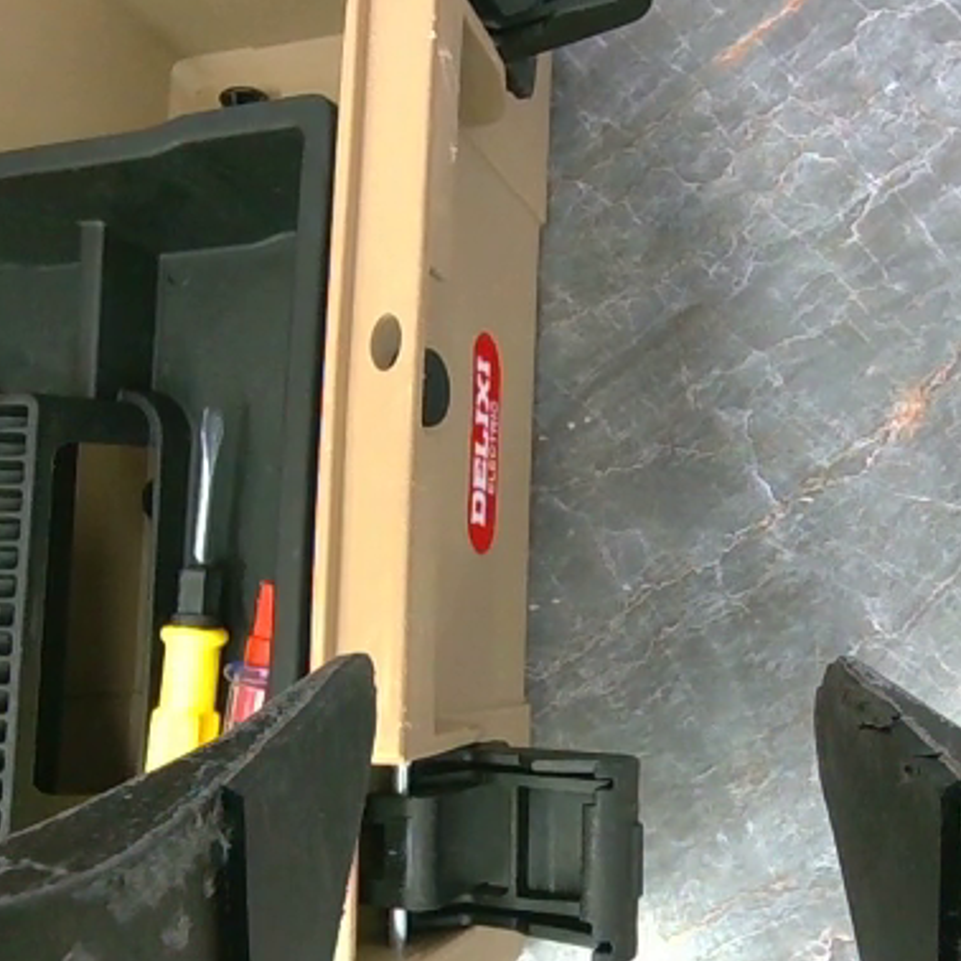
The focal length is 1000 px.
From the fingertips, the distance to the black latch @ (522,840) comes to 14 cm.
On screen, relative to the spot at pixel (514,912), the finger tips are higher.
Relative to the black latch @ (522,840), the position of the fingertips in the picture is higher.
